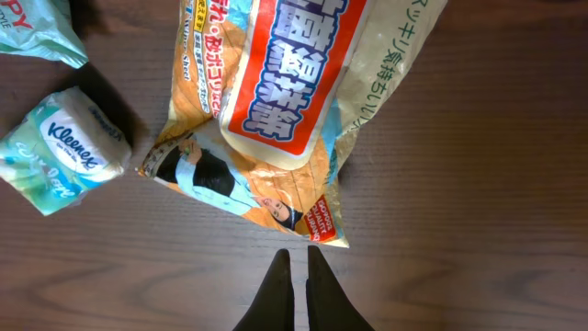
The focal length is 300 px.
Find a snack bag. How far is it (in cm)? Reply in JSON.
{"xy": [292, 65], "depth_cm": 12.9}
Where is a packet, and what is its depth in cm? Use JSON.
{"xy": [66, 148], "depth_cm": 16.1}
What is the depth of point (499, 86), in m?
0.18
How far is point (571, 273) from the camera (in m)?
0.25
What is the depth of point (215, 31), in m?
0.13
